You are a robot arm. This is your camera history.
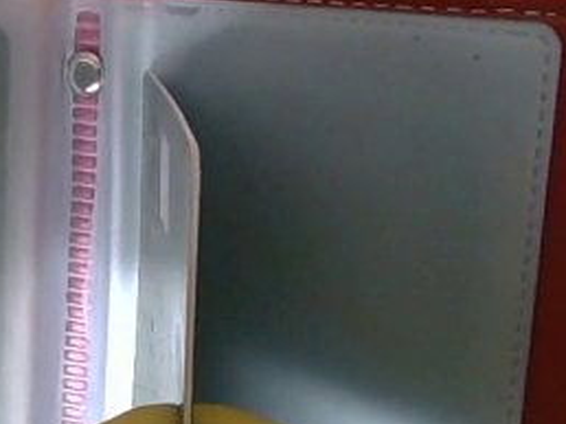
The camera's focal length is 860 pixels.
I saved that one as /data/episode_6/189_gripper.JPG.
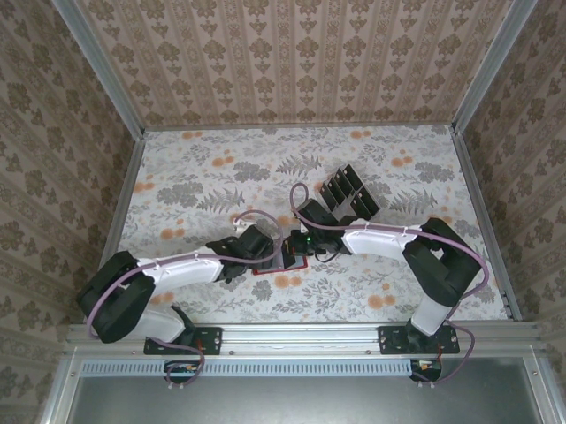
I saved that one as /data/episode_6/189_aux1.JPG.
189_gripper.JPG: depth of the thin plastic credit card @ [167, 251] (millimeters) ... 126
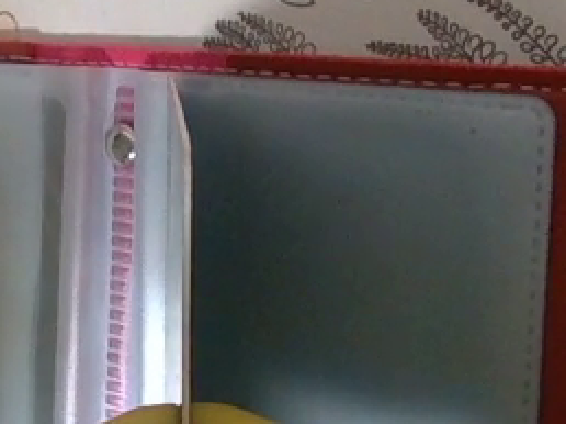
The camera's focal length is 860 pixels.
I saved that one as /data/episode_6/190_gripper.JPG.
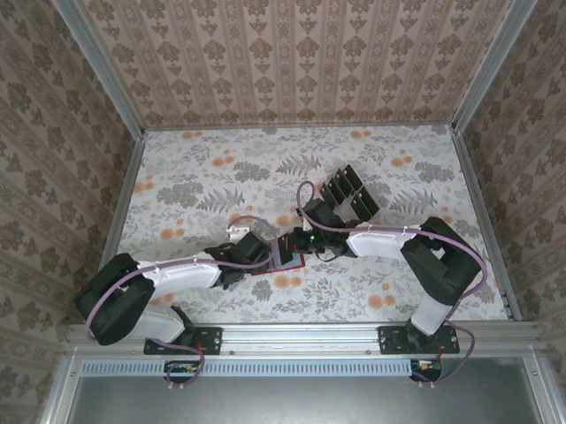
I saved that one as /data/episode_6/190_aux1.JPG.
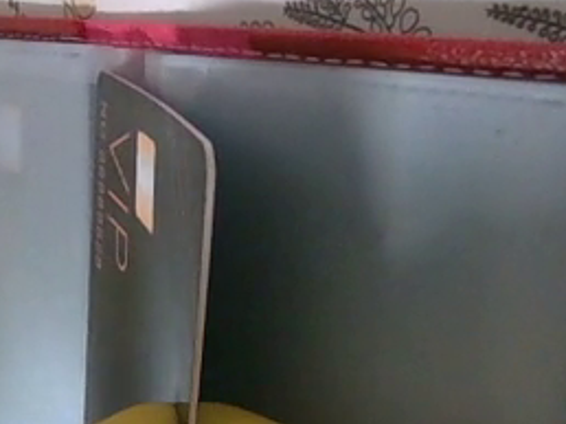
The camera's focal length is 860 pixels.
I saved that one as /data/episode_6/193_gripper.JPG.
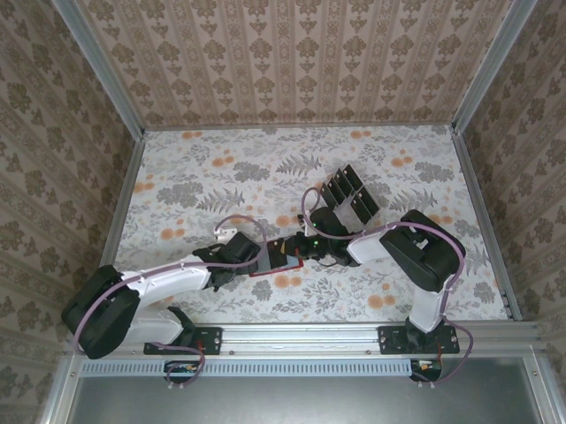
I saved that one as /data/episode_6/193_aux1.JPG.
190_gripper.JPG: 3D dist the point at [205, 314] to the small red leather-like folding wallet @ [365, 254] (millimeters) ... 26
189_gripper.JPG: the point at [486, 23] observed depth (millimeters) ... 104
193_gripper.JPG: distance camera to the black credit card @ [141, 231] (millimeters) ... 105
